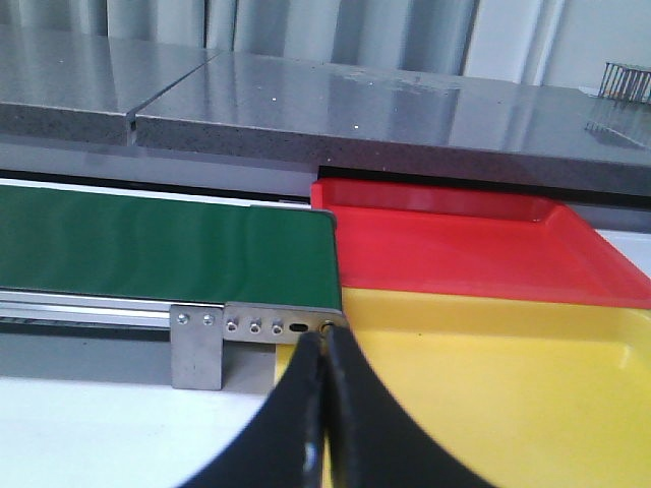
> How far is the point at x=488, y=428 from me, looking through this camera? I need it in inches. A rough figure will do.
13 in
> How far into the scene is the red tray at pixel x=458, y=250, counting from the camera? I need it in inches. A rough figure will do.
22 in
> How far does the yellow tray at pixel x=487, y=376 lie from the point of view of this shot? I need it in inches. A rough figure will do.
15 in
